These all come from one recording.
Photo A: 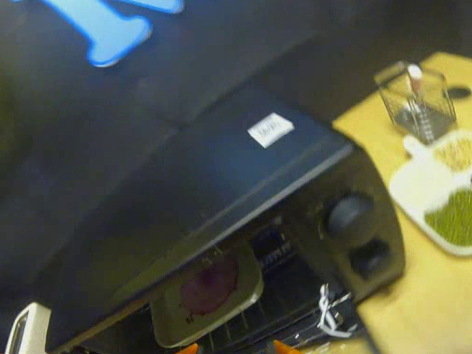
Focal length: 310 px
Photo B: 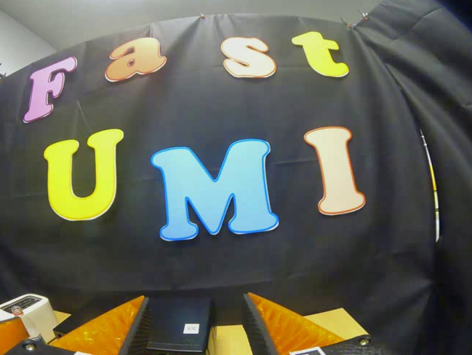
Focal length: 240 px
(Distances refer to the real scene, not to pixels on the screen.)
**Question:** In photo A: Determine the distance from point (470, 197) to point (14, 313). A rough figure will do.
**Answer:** Approximately 93 centimeters.

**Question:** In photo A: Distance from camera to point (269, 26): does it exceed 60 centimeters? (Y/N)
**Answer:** N.

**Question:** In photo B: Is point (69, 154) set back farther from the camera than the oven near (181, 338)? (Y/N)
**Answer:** Y.

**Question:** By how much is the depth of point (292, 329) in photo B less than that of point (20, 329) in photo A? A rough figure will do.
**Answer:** 32 centimeters.

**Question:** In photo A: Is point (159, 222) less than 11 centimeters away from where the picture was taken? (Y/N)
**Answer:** N.

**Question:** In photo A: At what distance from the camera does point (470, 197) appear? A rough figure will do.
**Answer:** Approximately 27 centimeters.

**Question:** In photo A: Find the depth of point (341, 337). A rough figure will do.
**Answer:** Approximately 24 centimeters.

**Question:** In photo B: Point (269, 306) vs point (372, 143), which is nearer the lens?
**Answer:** Point (269, 306).

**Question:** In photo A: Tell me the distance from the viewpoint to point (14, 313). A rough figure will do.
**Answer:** Approximately 52 centimeters.

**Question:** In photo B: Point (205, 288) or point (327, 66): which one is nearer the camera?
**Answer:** Point (205, 288).

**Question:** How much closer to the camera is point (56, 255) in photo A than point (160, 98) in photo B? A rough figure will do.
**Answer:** 19 centimeters.

